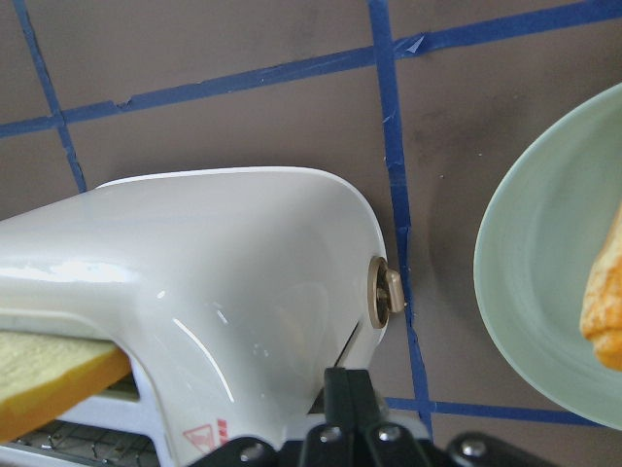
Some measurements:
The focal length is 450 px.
**Quick one: depth of the surface at (109, 392)? Tell me briefly.**
Somewhere near 6.8 inches.

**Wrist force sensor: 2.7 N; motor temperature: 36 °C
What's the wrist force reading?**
The wrist force sensor reads 2.7 N.

**What's the z-distance of the small knob located at (384, 298) from the camera? Answer in a sentence.**
Its depth is about 9.5 inches.

**The surface at (540, 401) and the surface at (365, 322): which of them is farther from the lens? Answer in a sentence.**
It's the surface at (540, 401).

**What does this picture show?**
A robot's gripper is near a white toaster with a slice of bread sticking out of its opening, beside a pale green plate on a brown surface marked with blue tape.

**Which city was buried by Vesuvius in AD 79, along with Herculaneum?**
Pompeii

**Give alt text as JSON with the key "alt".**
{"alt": "Glossy white toaster with bread in it, next to a pale green plate on a surface with a grid of blue tape"}

